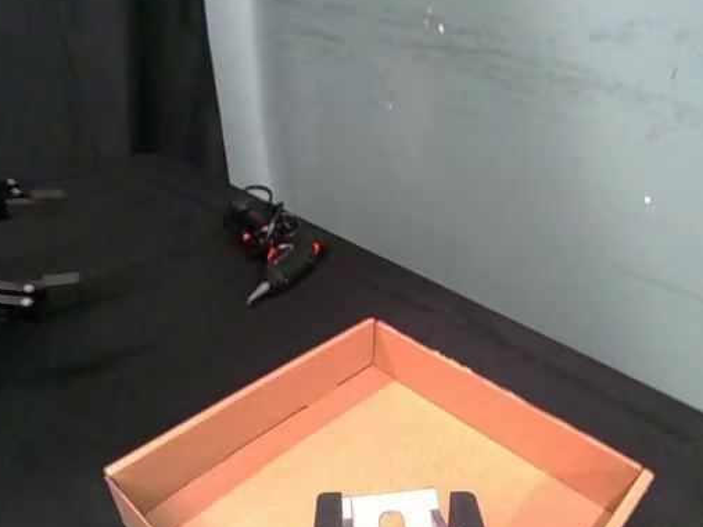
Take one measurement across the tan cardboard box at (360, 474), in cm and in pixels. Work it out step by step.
Physical span ≈ 25.9 cm
Edge pixels: (118, 506), (602, 443)
Apparent span = sqrt((602 - 118)^2 + (506 - 443)^2) = 488 px
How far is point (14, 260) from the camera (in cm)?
52.3
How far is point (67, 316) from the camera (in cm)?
44.9
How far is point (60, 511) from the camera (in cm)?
29.8
